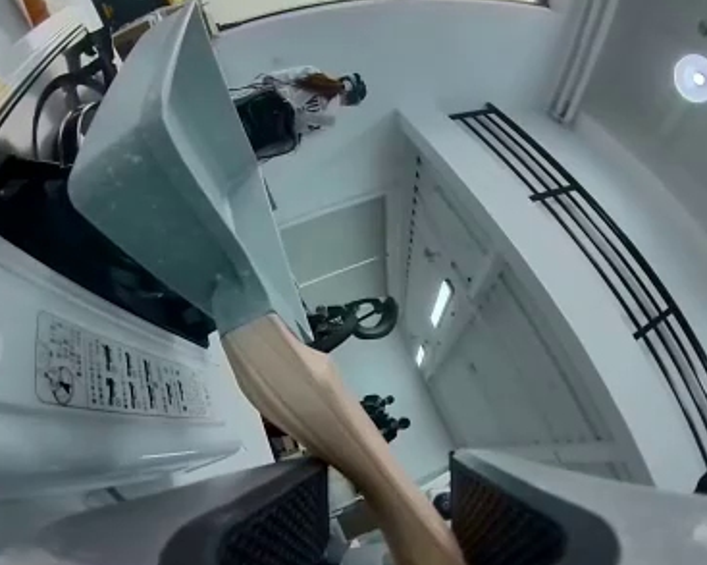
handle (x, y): x=334, y=442
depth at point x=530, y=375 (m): 2.61
